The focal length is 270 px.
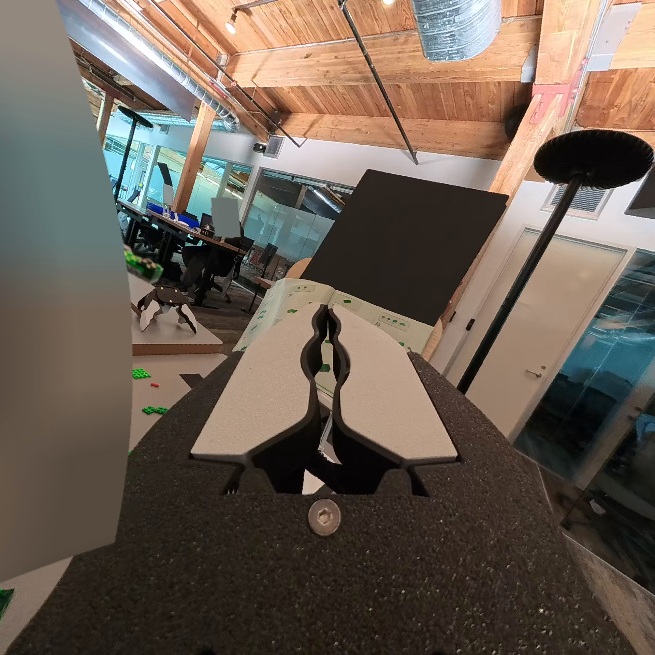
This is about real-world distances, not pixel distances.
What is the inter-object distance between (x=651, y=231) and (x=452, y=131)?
239.7 cm

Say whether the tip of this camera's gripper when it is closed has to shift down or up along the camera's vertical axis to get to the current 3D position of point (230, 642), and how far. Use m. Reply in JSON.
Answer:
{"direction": "down", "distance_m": 0.052}

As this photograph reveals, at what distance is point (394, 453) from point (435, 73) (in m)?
3.560

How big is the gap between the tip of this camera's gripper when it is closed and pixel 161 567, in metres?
0.114

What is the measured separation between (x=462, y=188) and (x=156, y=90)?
5.680 m

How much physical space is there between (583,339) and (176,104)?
6.526 meters

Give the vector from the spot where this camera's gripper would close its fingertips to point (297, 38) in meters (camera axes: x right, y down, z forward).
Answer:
(-0.360, -3.519, 3.210)

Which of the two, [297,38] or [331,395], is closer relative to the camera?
[331,395]

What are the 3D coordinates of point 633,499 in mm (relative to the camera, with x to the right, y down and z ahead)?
(2176, 1227, 1956)

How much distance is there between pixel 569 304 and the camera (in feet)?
9.745

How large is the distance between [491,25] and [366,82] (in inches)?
70.69

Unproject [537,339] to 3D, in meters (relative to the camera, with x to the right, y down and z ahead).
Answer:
(2.368, 0.137, 3.104)

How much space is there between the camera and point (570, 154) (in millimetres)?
1177

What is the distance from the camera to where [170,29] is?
3.820 metres

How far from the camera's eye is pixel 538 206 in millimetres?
3111

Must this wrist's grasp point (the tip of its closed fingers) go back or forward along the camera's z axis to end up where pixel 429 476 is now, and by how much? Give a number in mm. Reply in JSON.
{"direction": "back", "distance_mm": 84}

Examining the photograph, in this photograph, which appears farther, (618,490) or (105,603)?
(618,490)

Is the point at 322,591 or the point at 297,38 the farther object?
the point at 297,38

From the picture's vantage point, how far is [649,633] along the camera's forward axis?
1428 millimetres

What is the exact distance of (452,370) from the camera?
3.580m

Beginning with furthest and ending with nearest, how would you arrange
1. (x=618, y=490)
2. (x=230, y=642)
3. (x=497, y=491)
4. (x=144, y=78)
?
(x=144, y=78)
(x=618, y=490)
(x=497, y=491)
(x=230, y=642)

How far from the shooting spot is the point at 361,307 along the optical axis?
49.8 centimetres

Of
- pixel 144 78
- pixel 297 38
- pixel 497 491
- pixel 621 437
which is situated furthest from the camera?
pixel 144 78

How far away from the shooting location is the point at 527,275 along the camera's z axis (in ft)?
4.062

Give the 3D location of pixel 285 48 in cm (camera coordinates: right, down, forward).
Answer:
(-55.5, -364.7, 359.3)

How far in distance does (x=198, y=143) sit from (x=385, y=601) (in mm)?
5937

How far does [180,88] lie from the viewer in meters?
4.311
